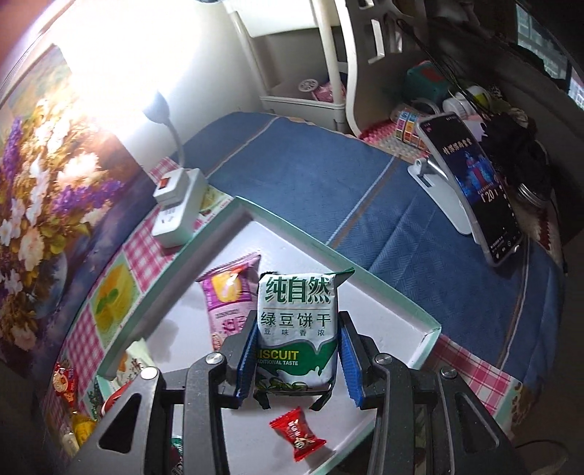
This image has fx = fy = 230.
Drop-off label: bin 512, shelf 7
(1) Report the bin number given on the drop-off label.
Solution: The bin number is 512.
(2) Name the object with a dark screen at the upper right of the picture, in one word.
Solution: Phone
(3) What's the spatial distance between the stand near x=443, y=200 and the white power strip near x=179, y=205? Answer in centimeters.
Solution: approx. 31.7 cm
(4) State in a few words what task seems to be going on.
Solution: Moving snack packets with a tray
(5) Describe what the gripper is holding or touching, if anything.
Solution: The gripper is holding a green and white packet between its two black fingers.
